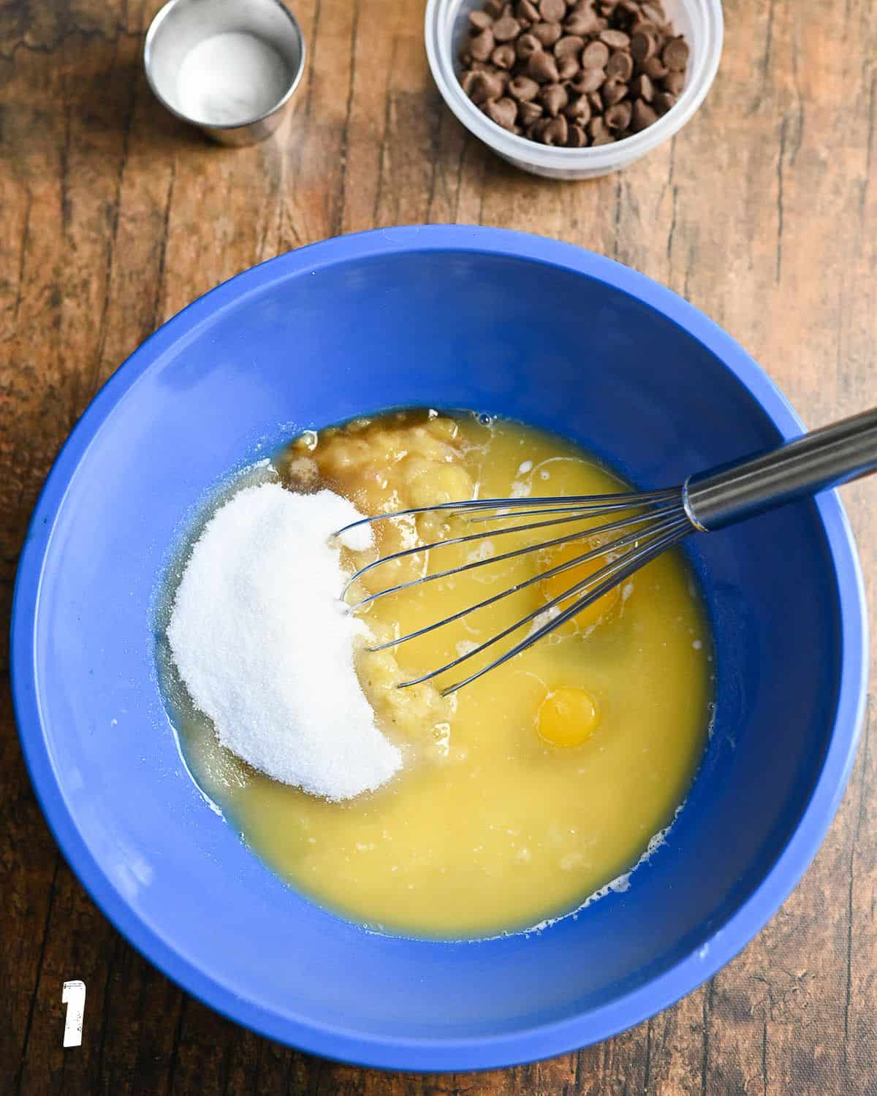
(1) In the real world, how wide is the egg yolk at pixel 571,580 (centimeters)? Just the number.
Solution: 3.4
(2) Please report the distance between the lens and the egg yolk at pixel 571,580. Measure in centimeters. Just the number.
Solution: 60.4
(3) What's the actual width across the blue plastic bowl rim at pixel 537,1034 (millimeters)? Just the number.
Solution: 282
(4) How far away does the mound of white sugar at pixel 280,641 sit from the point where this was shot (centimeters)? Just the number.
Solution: 56.7
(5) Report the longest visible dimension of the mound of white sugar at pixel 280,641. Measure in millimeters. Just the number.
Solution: 117
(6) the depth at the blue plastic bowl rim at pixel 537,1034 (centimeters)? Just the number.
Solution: 50.0
